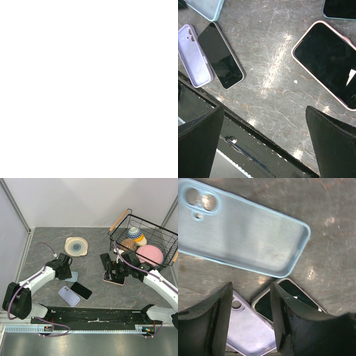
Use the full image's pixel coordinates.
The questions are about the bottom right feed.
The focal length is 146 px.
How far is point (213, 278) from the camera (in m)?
0.195
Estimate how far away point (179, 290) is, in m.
0.198
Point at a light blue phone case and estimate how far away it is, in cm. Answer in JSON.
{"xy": [237, 237], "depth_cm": 17.4}
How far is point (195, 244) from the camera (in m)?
0.172
